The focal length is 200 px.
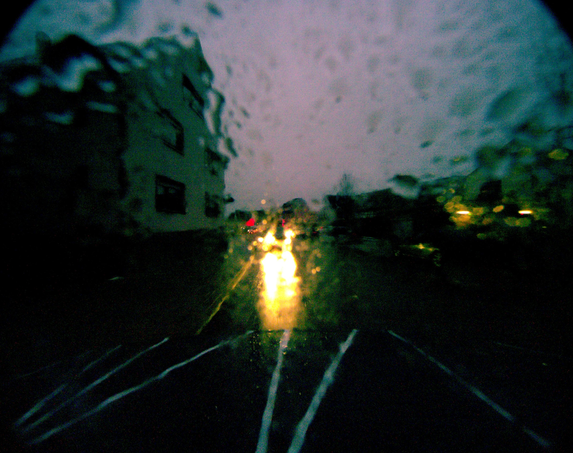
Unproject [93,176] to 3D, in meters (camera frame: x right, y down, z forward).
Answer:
(-6.27, -1.68, 6.52)

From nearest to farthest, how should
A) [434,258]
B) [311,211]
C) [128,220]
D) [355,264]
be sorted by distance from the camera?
1. [128,220]
2. [434,258]
3. [355,264]
4. [311,211]

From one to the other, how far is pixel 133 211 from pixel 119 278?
6.99 feet

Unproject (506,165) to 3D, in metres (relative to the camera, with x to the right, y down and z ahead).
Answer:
(22.20, -6.41, 20.44)

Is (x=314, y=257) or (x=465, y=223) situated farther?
(x=465, y=223)

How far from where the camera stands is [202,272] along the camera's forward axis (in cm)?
745

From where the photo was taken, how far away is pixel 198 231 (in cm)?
1081

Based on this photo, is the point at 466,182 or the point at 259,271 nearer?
the point at 259,271

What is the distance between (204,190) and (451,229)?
47.7ft

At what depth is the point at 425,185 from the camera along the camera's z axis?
36466mm

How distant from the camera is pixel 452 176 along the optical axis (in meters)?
39.4

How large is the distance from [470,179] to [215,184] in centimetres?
2800

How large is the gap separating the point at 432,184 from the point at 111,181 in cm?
5278

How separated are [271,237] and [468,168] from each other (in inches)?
957

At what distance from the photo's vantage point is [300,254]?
12.5 meters

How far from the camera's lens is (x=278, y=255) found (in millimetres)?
15036

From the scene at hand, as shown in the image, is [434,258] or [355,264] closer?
[434,258]

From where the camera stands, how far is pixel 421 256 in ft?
27.2

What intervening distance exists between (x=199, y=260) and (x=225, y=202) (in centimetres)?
557

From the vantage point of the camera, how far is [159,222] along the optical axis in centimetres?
788

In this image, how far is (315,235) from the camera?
1082 inches

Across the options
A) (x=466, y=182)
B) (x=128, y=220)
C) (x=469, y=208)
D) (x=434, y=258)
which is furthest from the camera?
(x=466, y=182)

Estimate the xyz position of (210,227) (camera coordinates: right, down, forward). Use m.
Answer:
(-4.70, -0.09, 12.20)
